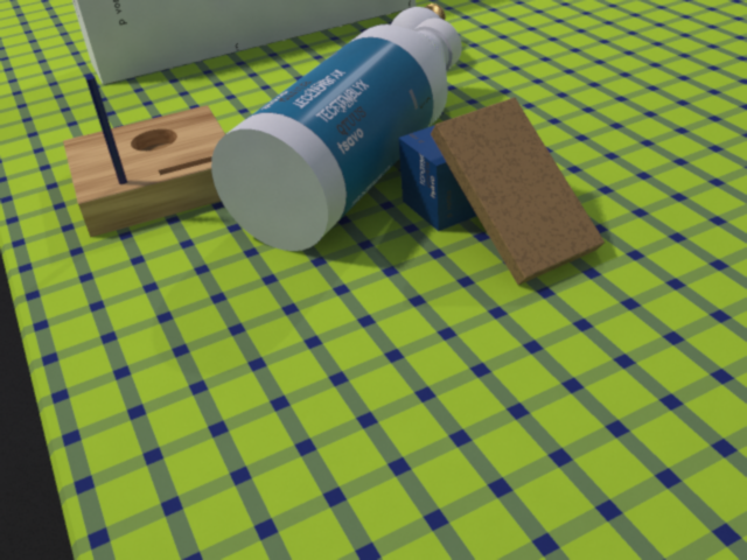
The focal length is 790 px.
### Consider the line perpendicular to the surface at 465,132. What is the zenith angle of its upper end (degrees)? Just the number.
34

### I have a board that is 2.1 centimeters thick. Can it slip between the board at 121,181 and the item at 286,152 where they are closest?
No.

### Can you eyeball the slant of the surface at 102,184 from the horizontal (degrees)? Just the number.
0

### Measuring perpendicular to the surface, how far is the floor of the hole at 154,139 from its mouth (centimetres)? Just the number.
0.9

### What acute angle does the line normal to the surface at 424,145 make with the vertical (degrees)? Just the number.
0

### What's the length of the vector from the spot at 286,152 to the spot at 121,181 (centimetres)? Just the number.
10.1

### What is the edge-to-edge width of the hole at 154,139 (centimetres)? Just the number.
2.4

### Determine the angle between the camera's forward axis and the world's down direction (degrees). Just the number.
52

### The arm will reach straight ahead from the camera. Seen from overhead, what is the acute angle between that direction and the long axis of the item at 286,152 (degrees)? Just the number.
32

